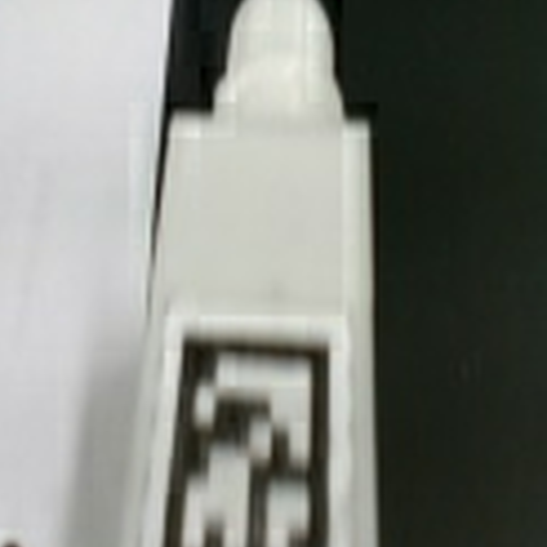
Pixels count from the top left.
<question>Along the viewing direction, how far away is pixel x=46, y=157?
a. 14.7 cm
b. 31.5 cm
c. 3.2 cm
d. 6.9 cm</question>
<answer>a</answer>
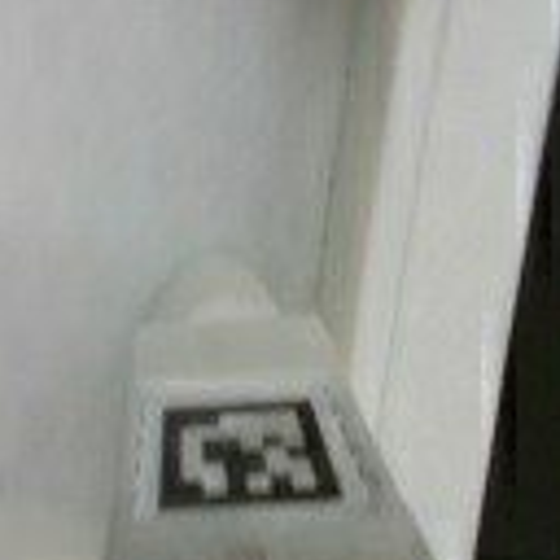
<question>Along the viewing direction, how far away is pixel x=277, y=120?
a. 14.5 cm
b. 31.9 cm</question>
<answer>a</answer>
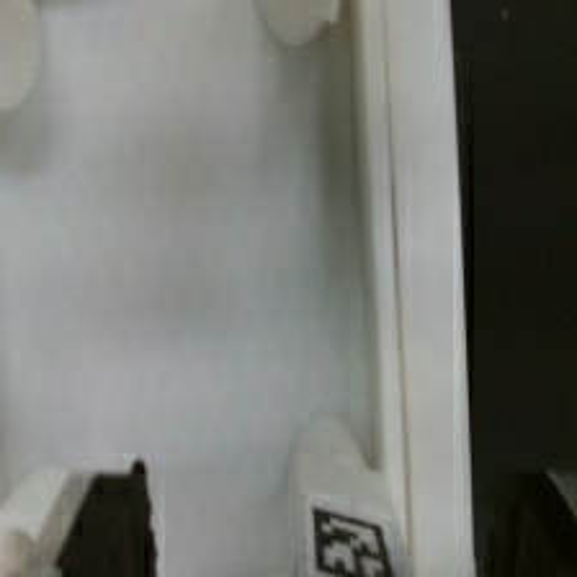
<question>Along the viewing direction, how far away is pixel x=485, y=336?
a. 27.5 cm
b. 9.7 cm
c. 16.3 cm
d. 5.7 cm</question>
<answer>c</answer>
